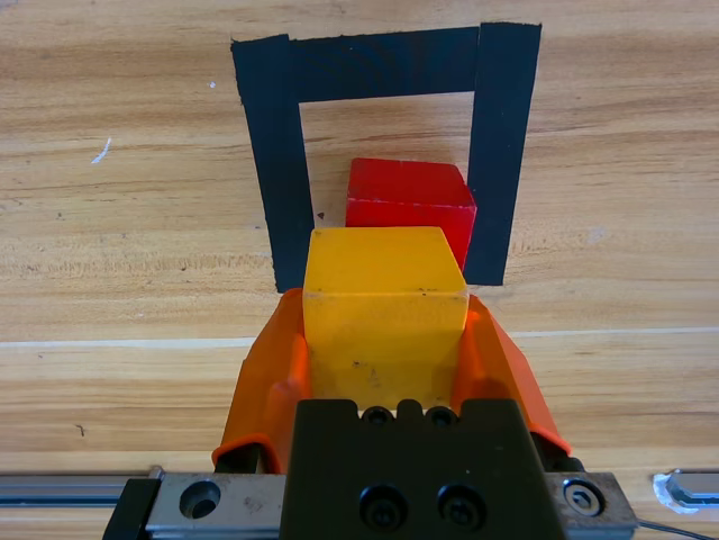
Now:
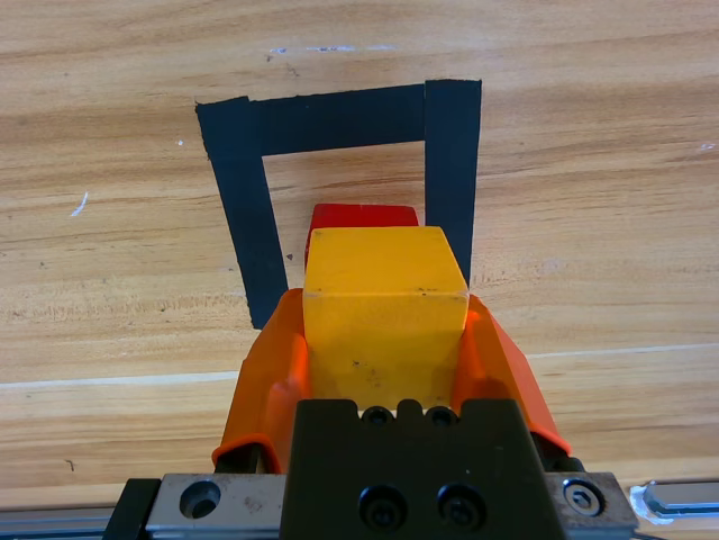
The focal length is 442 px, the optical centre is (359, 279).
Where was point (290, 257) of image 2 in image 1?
[321, 215]
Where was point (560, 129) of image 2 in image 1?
[620, 84]
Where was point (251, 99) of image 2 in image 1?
[291, 38]
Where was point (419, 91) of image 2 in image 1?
[473, 35]
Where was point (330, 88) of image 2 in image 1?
[378, 28]
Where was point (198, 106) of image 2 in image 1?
[234, 44]
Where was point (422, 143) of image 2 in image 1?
[472, 94]
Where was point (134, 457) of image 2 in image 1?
[145, 424]
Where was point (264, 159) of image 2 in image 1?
[301, 106]
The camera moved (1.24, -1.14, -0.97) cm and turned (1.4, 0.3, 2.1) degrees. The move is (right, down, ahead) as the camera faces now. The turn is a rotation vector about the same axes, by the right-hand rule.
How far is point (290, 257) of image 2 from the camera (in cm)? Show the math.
Same point in image 1: (321, 215)
Lens distortion: small
Corrected for the turn = (321, 215) rotated by (-1.4, -0.3, -2.1) degrees = (317, 227)
Shift in y = 227 - 257 = -30 px
Pixels from centre = 227 - 279 = -52 px
Depth = (focal length * move down - pixels from centre * move ahead) / shift = (442 * (-1.14) - (-52) * (-0.97)) / (-30) = (-503.88 - 50.44) / (-30) = -554.32 / (-30) = 18.5 cm
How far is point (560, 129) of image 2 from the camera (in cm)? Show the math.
Same point in image 1: (620, 84)
Lens distortion: small
Corrected for the turn = (620, 84) rotated by (-1.4, -0.3, -2.1) degrees = (607, 88)
Shift in x = 607 - 560 = 47 px
Pixels from centre = 607 - 359 = 248 px
Depth = (focal length * move right - pixels from centre * move ahead) / shift = (442 * 1.24 - 248 * (-0.97)) / 47 = (548.08 - (-240.56)) / 47 = 788.64 / 47 = 16.8 cm
